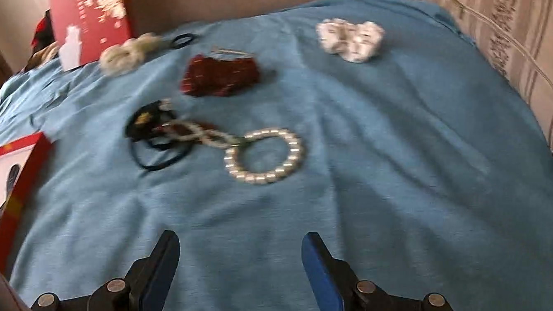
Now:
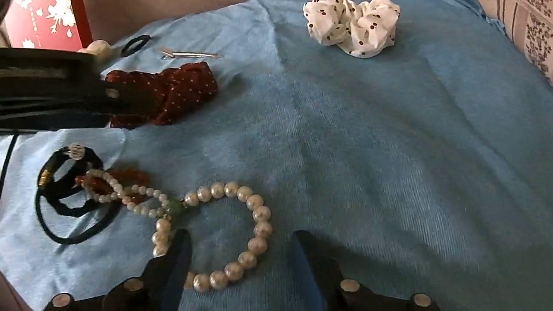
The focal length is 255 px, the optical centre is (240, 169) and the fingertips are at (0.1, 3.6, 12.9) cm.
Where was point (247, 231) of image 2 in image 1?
[287, 152]
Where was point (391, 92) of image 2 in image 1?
[373, 85]
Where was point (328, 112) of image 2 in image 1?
[334, 92]
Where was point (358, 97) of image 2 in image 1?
[351, 85]
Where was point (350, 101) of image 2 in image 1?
[347, 88]
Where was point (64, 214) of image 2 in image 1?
[150, 148]
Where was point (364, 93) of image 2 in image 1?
[356, 85]
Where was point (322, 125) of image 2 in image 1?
[330, 99]
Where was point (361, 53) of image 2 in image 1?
[354, 59]
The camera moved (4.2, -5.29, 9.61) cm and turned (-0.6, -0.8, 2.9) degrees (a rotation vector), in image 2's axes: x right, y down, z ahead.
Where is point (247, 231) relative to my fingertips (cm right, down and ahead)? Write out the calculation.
Match in image 1: (287, 152)
Lens distortion: small
With the camera's turn undone = (287, 152) rotated by (0.6, 0.8, -2.9) degrees = (290, 147)
Disparity in y = 147 − 231 = -84 px
Pixels from centre = 147 − 169 = -22 px
Depth = (focal length × move down − pixels from centre × move ahead) ÷ disparity = (255 × (-5.29) − (-22) × 9.61) ÷ (-84) = (-1348.95 − (-211.42)) ÷ (-84) = -1137.53 ÷ (-84) = 13.5 cm
Right of the camera = (x − centre x) × depth ÷ focal length = (247 − 240) × 13.5 ÷ 255 = 0.4 cm
Down from the camera = (y − centre y) × depth ÷ focal length = (231 − 169) × 13.5 ÷ 255 = 3.3 cm
From the fingertips = (right, down, depth) − fingertips = (0.4, 3.3, 13.5) − (0.1, 3.6, 12.9) = (0.3, -0.3, 0.6) cm
Between the fingers? maybe
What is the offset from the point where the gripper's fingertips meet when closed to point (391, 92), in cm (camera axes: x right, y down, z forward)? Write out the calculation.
Match in image 1: (373, 85)
Lens distortion: too large to triangulate
Estimated depth ≈ 15.4 cm
Right of the camera ≈ 10.9 cm
Down from the camera ≈ -5.5 cm
From the fingertips = (right, down, depth) − fingertips = (10.9, -5.5, 15.4) − (0.1, 3.6, 12.9) = (10.8, -9.1, 2.5) cm
Between the fingers? no
